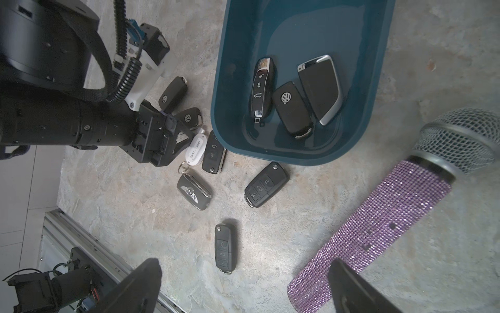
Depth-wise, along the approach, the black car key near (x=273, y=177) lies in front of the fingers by 0.140 meters.
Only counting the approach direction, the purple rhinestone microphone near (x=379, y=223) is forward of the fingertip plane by 0.062 meters.
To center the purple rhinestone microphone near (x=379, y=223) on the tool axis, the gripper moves 0.127 meters right and 0.032 meters down.
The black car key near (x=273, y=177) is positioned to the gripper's right.
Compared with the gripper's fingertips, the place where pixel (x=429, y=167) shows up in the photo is higher.
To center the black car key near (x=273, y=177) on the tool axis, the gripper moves 0.038 meters right and 0.033 meters down.
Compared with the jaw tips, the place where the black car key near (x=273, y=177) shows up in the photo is higher.
